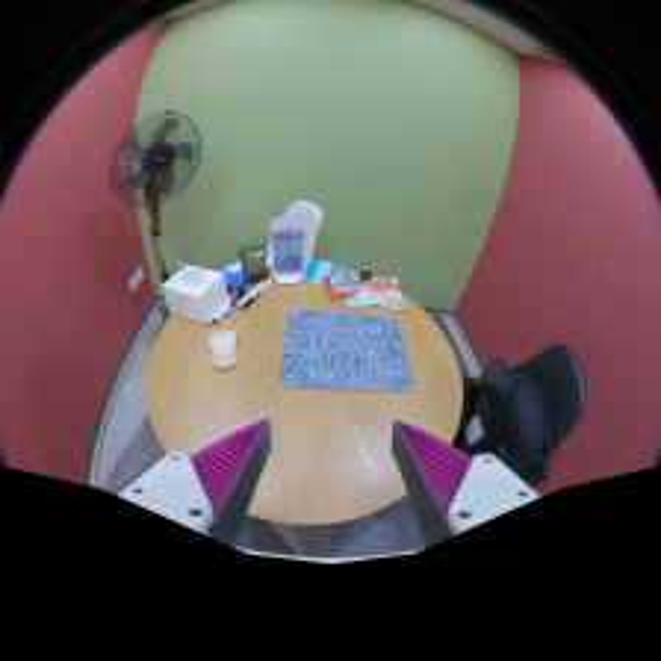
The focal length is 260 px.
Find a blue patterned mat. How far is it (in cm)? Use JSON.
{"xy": [352, 355], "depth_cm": 60.7}
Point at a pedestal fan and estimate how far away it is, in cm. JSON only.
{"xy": [154, 160], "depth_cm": 65.1}
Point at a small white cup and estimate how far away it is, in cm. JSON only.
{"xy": [222, 346], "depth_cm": 53.1}
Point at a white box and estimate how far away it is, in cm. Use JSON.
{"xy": [196, 290], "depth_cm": 57.3}
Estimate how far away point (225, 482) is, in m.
0.088
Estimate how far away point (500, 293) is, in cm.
145.0
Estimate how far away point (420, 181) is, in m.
1.292
